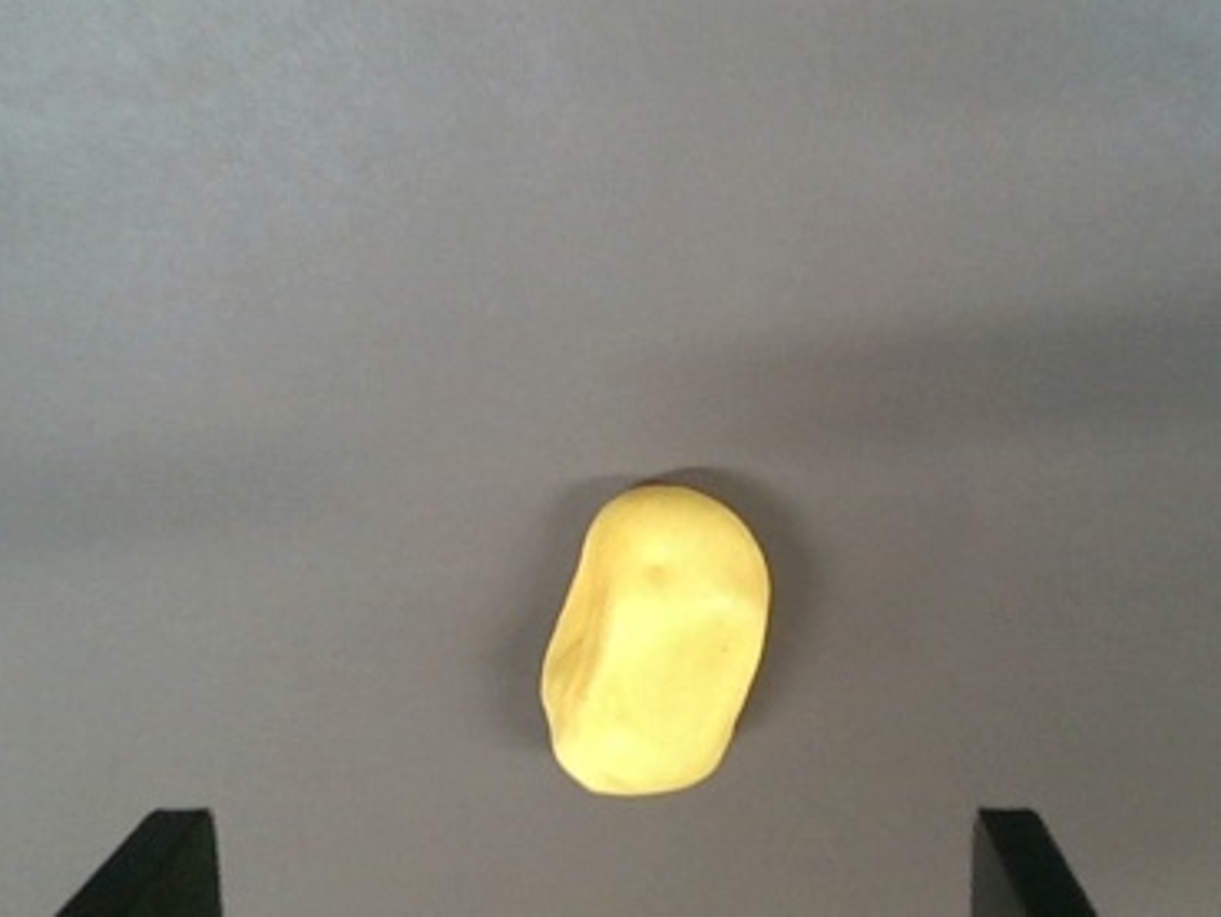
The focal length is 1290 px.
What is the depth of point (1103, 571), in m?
0.389
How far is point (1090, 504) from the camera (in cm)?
38.4
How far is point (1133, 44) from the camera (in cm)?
35.1
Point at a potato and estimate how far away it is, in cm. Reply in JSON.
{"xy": [656, 637], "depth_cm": 35.2}
